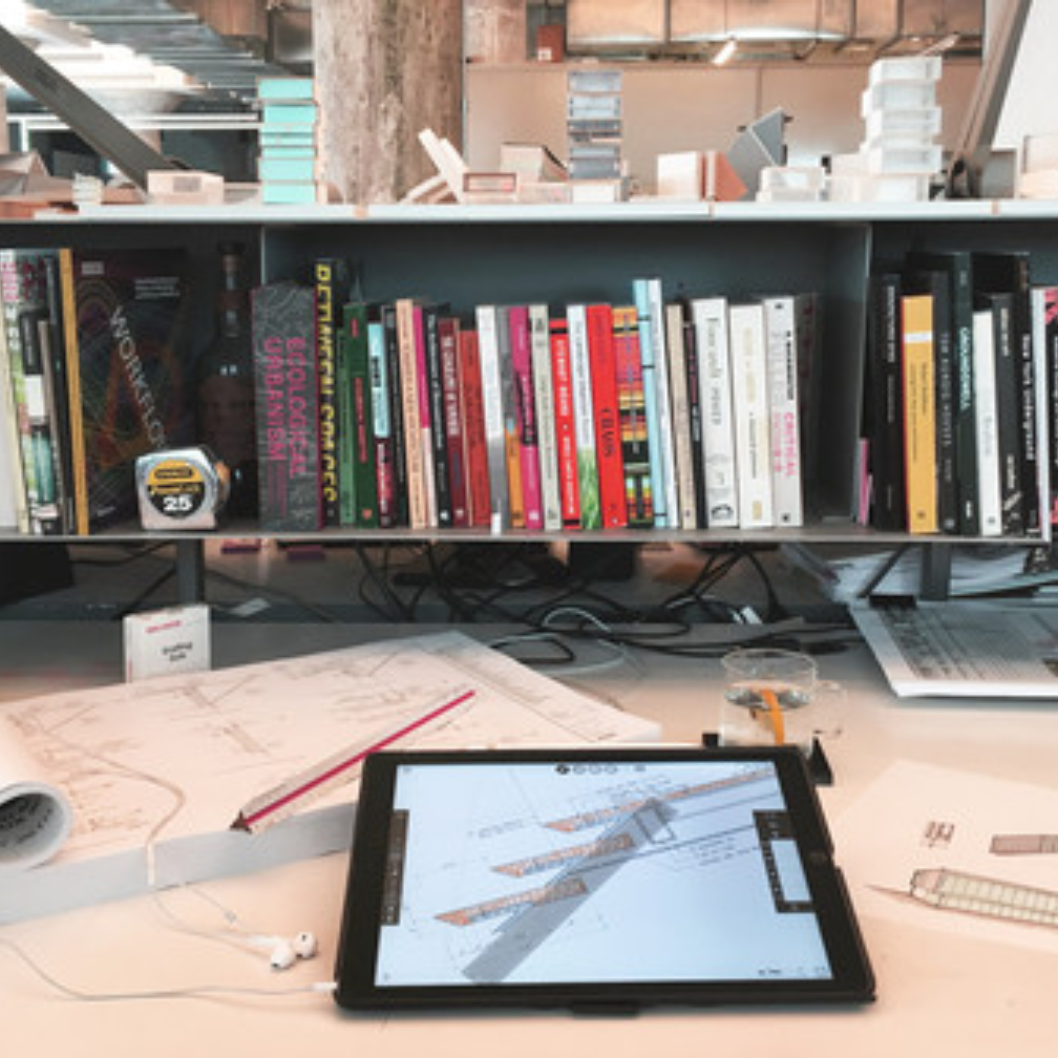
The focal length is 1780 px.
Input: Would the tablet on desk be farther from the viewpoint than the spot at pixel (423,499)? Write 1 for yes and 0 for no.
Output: 0
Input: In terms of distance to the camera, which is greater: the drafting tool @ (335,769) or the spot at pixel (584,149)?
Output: the spot at pixel (584,149)
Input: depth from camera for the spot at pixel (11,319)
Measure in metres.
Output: 1.46 m
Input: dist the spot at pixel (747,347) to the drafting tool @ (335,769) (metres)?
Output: 0.51 m
